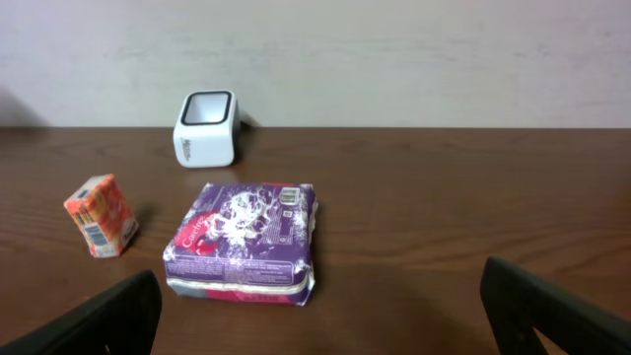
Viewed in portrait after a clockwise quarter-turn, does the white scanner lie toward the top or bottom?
top
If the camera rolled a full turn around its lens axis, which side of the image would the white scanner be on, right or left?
left
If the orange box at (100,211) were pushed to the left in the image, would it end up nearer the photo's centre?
no
